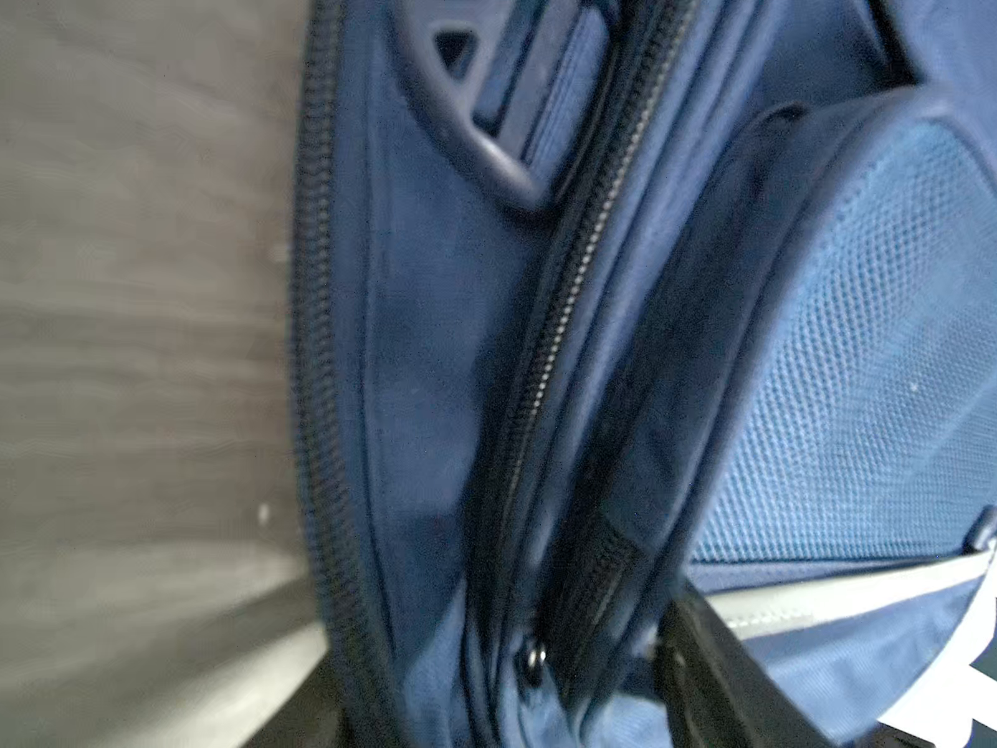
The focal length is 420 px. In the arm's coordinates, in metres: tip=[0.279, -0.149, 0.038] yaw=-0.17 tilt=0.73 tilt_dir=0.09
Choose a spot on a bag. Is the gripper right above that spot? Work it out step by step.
Bag: at (653, 554)
Where the gripper would land: (522, 601)
Error right in the image ≈ 0.015 m
Error up in the image ≈ 0.018 m
Image right, in the arm's axes = (cos(yaw), sin(yaw)) = (cos(-0.17), sin(-0.17)) = (0.986, -0.169)
Image up, in the arm's axes = (-sin(yaw), cos(yaw)) = (0.169, 0.986)
Move = error right × image right + error up × image up = 0.015 × (0.986, -0.169) + 0.018 × (0.169, 0.986) = (0.018, 0.015) m
Target = tip + move = (0.279, -0.149) + (0.018, 0.015) = (0.297, -0.134) m
Length of the move = √(0.018² + 0.015²) = 0.023 m
Lined up (within 0.02 m)? 0.023 ≥ 0.02, so no
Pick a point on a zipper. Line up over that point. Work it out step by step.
Zipper: at (371, 658)
Where the gripper would land: (522, 601)
Error right in the image ≈ -0.033 m
Error up in the image ≈ 0.012 m, after correcting for the viewing angle (in raw pixels, the point is below the landing spot)
Image right, in the arm's axes = (cos(yaw), sin(yaw)) = (cos(-0.17), sin(-0.17)) = (0.986, -0.169)
Image up, in the arm's axes = (-sin(yaw), cos(yaw)) = (0.169, 0.986)
Move = error right × image right + error up × image up = -0.033 × (0.986, -0.169) + 0.012 × (0.169, 0.986) = (-0.031, 0.017) m
Target = tip + move = (0.279, -0.149) + (-0.031, 0.017) = (0.248, -0.132) m
Length of the move = √((-0.031)² + 0.017²) = 0.035 m
Lined up before moving (within 0.02 m)? 0.035 ≥ 0.02, so no
